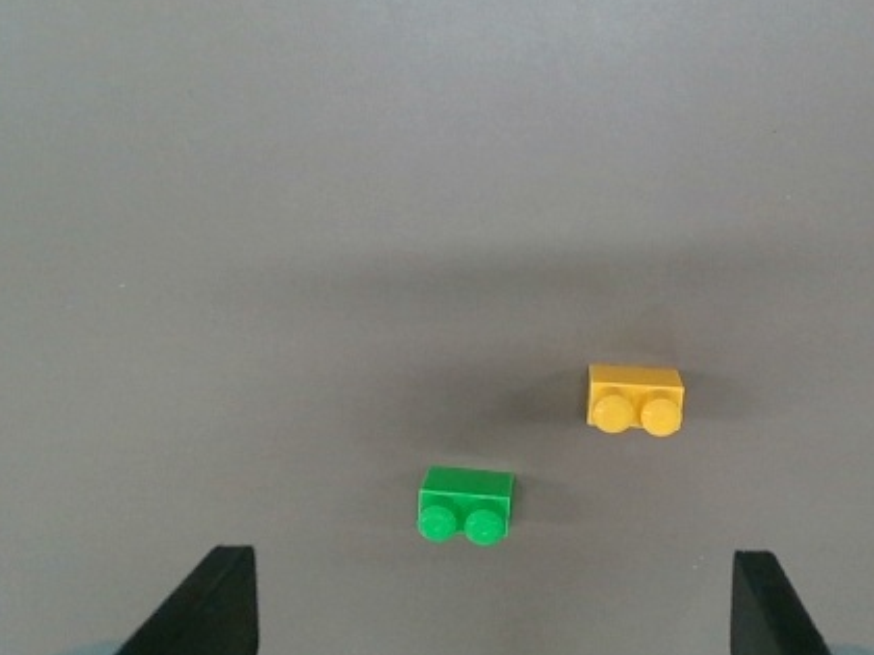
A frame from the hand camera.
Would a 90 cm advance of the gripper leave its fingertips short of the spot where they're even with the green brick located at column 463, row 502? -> nope
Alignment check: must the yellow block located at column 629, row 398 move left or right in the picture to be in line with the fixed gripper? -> left
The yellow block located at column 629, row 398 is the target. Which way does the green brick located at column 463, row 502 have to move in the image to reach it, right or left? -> right
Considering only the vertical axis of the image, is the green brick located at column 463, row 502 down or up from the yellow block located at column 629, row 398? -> down
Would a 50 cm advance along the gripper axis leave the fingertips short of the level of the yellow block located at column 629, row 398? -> nope
